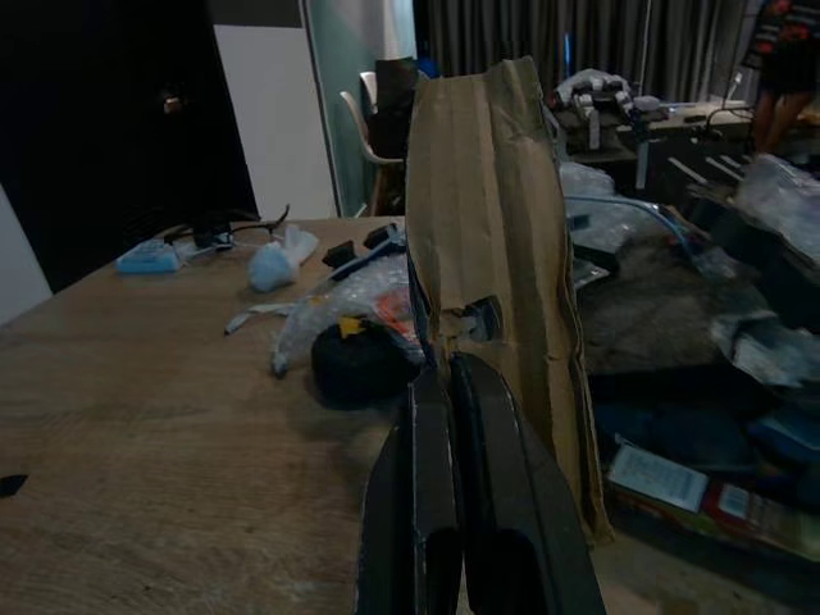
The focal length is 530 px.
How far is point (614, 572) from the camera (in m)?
0.223
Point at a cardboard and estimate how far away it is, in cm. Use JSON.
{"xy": [488, 236], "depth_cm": 13.9}
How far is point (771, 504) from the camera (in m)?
0.216
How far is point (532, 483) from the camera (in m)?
0.073
